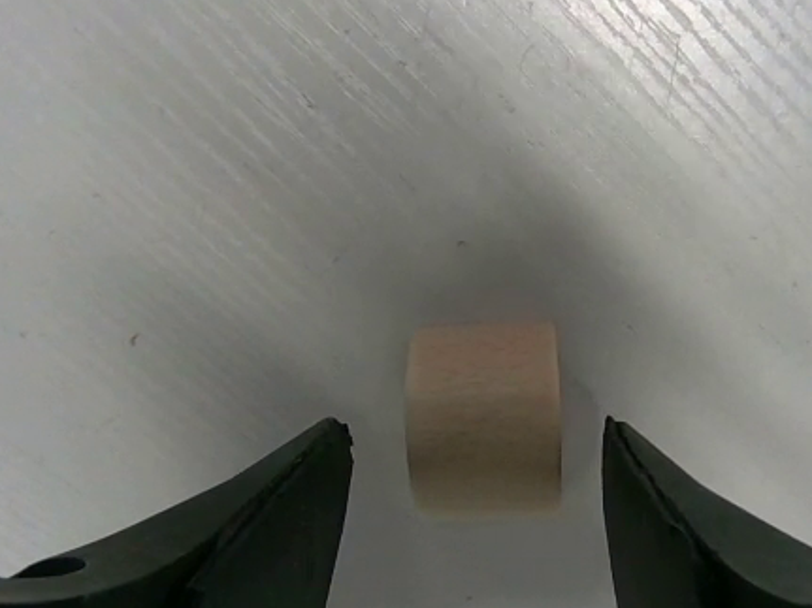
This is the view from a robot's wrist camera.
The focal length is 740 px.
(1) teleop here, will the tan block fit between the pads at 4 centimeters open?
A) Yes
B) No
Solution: A)
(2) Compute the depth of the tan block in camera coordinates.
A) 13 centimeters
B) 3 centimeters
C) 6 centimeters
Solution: A)
